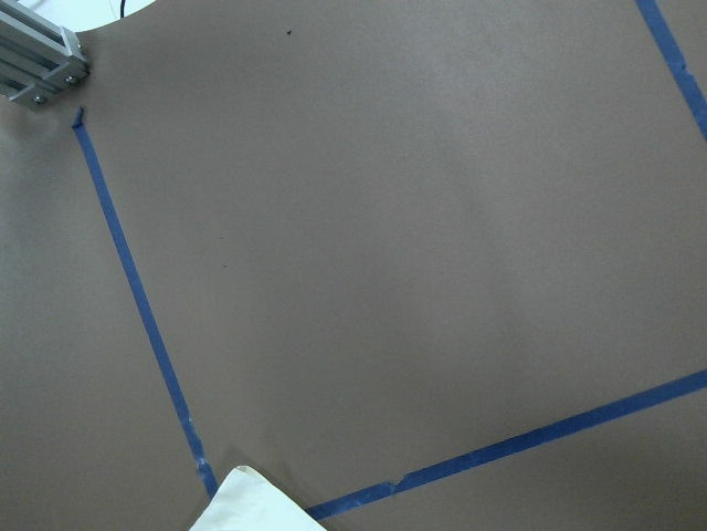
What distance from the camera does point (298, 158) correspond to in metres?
0.37

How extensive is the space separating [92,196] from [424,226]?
26.4 centimetres

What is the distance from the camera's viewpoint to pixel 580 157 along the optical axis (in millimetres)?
324

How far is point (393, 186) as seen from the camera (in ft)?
1.15

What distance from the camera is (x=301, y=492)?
354mm

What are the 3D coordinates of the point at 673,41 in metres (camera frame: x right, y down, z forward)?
(0.196, -0.137, 0.313)

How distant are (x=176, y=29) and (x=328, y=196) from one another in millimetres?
182

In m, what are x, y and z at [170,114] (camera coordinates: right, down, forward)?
(-0.141, -0.115, 0.392)

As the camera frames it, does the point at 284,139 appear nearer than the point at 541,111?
No

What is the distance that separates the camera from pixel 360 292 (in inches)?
13.90

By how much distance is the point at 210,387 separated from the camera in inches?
14.79

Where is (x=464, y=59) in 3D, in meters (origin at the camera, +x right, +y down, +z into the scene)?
(0.074, -0.137, 0.343)

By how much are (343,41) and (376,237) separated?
14.2 centimetres

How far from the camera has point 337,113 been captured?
0.36 metres

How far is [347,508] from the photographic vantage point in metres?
0.35

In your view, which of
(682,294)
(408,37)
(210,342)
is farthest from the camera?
(210,342)

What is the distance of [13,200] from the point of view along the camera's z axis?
0.42 meters

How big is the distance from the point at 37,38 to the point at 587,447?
458 millimetres

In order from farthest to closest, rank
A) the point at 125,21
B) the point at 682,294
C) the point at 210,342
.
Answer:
1. the point at 125,21
2. the point at 210,342
3. the point at 682,294

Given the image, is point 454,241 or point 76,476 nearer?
point 454,241

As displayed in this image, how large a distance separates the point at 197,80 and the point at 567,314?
313 millimetres

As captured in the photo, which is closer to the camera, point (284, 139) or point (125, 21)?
point (284, 139)

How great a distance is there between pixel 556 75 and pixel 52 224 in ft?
1.29
